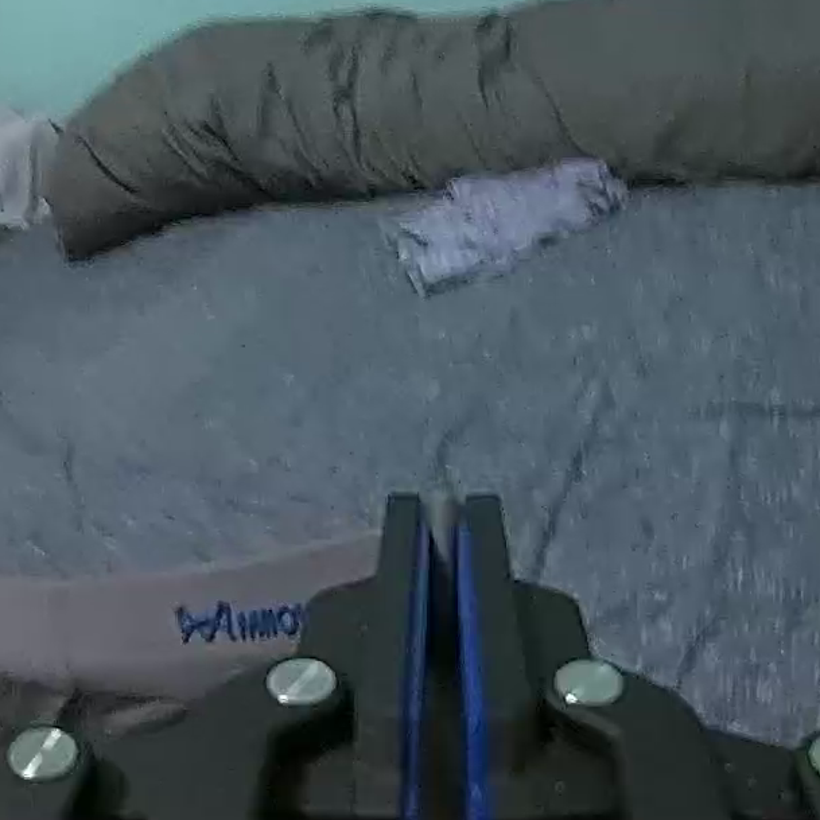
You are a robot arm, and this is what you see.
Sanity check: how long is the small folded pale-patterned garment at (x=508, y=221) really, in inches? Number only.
9.5
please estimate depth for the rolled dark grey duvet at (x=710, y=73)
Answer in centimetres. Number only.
82.2
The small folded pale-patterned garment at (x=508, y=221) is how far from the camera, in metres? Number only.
0.861
